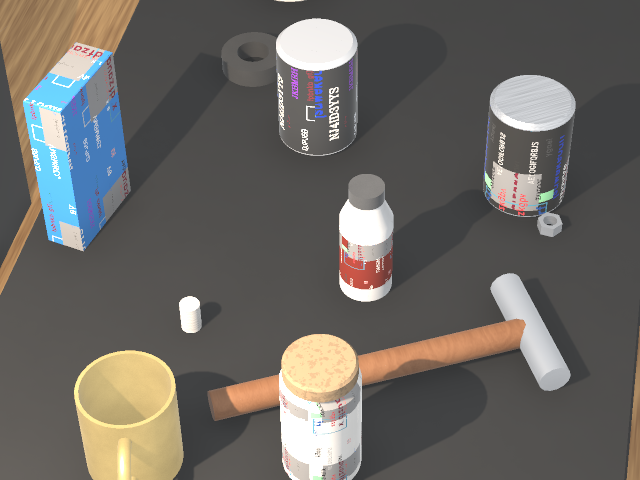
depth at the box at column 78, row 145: 4.4ft
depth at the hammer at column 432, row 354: 4.3ft
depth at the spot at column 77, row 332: 4.4ft
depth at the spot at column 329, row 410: 3.8ft
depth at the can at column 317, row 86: 4.7ft
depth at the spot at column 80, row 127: 4.4ft
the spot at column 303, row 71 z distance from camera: 4.7ft
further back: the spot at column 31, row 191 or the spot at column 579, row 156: The spot at column 31, row 191
